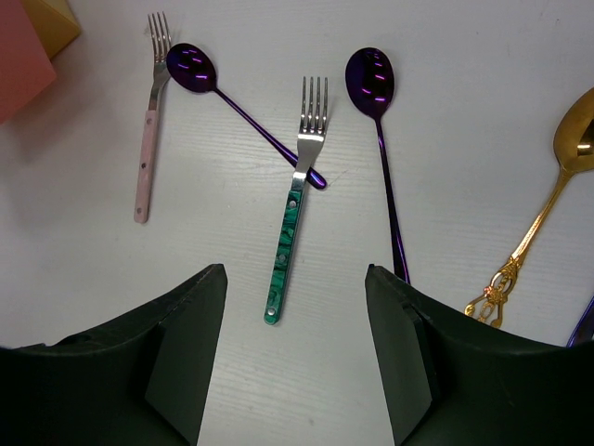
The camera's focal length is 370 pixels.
Prompt: If only the right half of the picture were blacked out, would the pink-handled fork at (144, 172) be mostly blacked out too?
Response: no

Prompt: Copying the photo's arrangement of the gold spoon at (573, 147) and the pink-handled fork at (144, 172) onto a shelf, which side would the pink-handled fork at (144, 172) occupy, left or right?
Response: left

Prompt: Which way, left or right in the camera's view, would the gold spoon at (573, 147) move if kicked on the side turned toward the teal-handled fork at (292, 223)?
Response: right

Prompt: Trimming the image upward from its lower edge, which of the purple spoon at (243, 116) or the teal-handled fork at (292, 223) is the last to be trimmed off?
Response: the purple spoon

